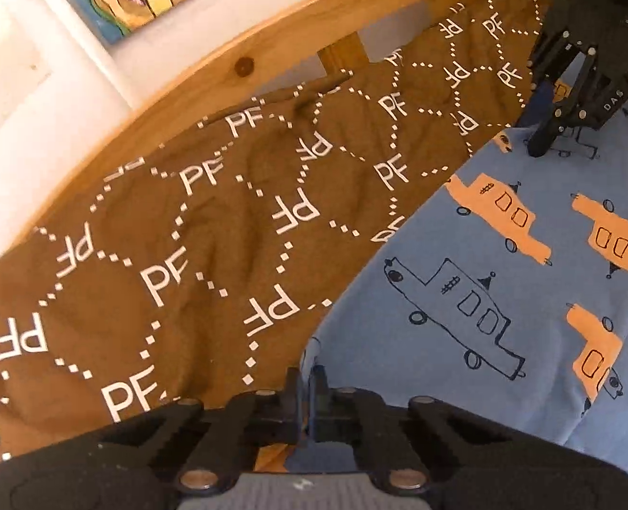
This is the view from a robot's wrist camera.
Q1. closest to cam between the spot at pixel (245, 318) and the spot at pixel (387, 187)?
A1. The spot at pixel (245, 318).

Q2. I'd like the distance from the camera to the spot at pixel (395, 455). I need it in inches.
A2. Around 2.5 inches.

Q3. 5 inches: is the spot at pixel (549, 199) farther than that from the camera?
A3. Yes.

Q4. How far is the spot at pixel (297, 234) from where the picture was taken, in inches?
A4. Around 8.3 inches.

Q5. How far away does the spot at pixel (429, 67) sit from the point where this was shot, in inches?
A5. Around 12.4 inches.

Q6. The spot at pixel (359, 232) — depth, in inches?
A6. Around 8.4 inches.

